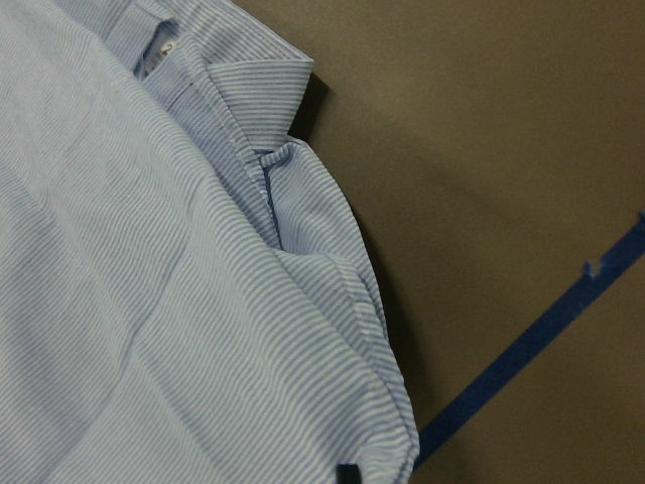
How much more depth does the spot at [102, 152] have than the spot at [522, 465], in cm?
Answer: 3.9 cm
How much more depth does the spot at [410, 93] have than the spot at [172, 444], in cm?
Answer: 2.9 cm
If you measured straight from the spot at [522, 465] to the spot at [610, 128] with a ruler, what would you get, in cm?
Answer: 14.5 cm
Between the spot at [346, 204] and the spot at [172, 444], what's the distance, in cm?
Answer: 12.6 cm
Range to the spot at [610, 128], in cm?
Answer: 19.4 cm
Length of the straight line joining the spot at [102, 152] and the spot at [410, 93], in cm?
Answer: 15.4 cm
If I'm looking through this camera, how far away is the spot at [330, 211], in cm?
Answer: 21.5 cm
